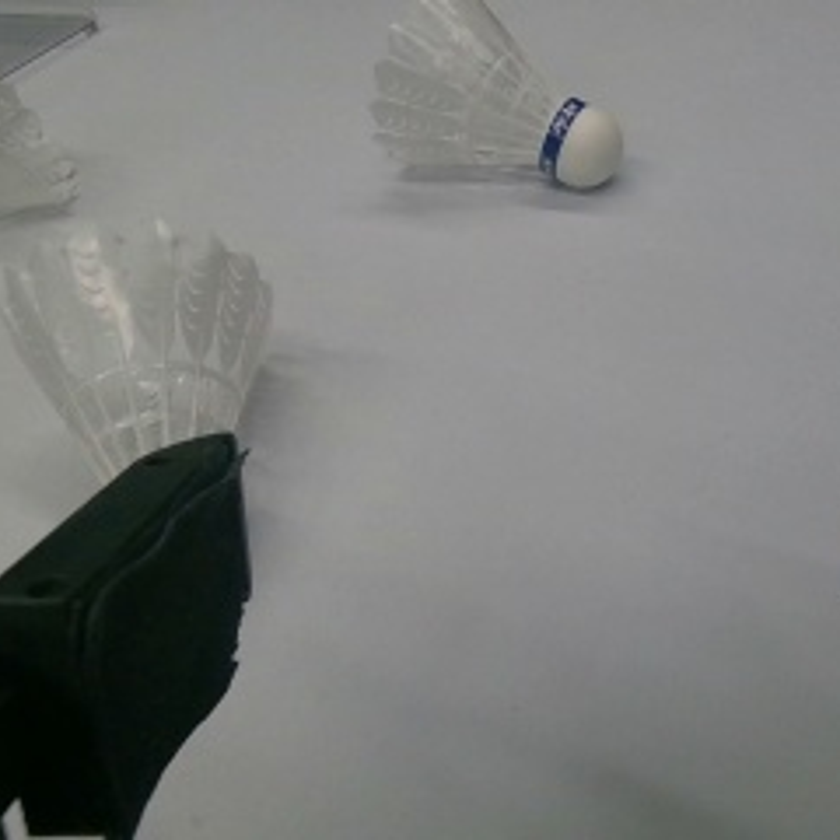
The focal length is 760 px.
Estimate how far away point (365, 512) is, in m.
0.180
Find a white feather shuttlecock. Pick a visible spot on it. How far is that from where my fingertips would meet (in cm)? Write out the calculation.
Where the fingertips would meet: pixel (545, 464), depth: about 11.2 cm
White feather shuttlecock: pixel (467, 110), depth: about 24.8 cm
Ahead = object depth - fingertip depth = 24.8 - 11.2 = 13.6 cm
Right of the fingertips: about -1.5 cm
Down from the fingertips: about -10.7 cm
Straight-line distance = sqrt(ahead^2 + right^2 + down^2) = sqrt(13.6^2 + (-1.5)^2 + (-10.7)^2) = 17.4 cm
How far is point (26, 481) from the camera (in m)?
0.202
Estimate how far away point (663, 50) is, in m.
0.328
